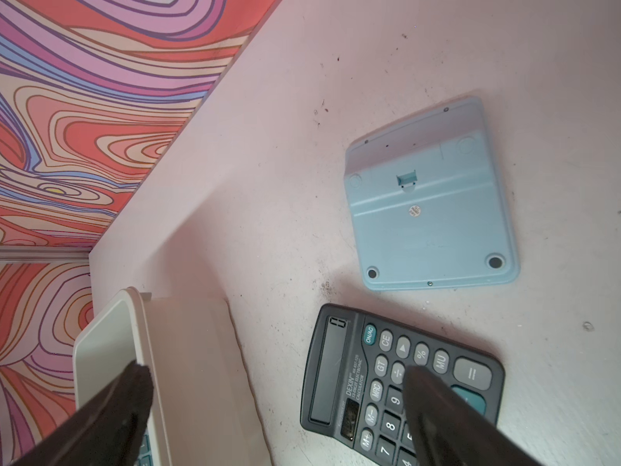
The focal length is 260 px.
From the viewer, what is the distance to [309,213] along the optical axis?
0.324 meters

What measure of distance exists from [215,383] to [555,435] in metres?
0.301

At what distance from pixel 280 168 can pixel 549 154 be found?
25.8 centimetres

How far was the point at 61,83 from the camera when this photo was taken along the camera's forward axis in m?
0.368

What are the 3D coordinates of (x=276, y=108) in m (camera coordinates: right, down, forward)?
(-0.050, -0.163, 0.362)

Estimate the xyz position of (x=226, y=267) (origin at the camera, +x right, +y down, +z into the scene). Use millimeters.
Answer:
(-134, 50, 396)

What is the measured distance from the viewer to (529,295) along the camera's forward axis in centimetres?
21.8

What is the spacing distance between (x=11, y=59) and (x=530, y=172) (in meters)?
0.626

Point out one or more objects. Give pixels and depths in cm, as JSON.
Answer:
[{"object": "face-down blue calculator", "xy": [433, 201], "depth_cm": 23.2}]

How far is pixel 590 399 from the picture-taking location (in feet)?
0.654

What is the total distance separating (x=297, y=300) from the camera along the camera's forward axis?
32.4 centimetres

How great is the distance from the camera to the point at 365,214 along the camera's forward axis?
26.1cm

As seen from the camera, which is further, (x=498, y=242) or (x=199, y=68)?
(x=199, y=68)

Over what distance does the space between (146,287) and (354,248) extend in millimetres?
474

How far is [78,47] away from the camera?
0.343m

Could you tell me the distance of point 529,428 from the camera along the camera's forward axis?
213 millimetres

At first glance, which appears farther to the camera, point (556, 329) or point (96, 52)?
point (96, 52)

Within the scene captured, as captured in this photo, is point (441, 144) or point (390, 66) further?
point (390, 66)
